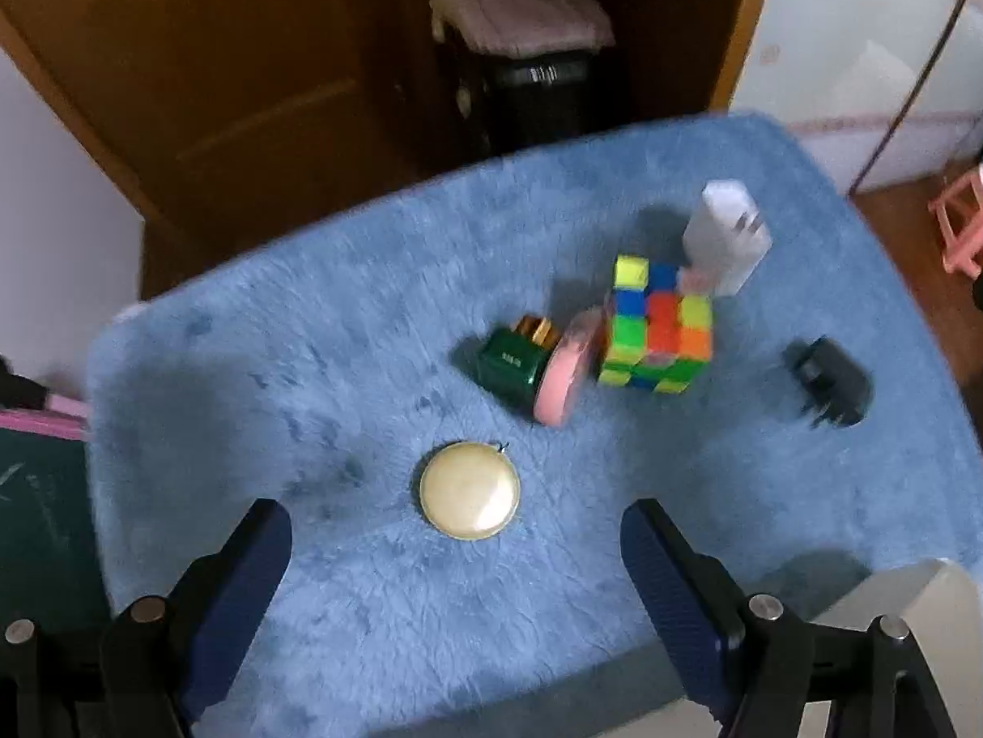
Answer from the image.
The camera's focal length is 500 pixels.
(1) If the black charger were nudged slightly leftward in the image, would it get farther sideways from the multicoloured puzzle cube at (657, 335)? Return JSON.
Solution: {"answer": "no"}
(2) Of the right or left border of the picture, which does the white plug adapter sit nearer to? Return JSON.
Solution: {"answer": "right"}
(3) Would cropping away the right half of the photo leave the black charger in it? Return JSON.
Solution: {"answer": "no"}
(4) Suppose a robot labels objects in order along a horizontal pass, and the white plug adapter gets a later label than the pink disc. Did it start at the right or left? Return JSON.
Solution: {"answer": "left"}
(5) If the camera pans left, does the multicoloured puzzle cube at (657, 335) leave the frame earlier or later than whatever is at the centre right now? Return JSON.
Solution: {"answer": "earlier"}
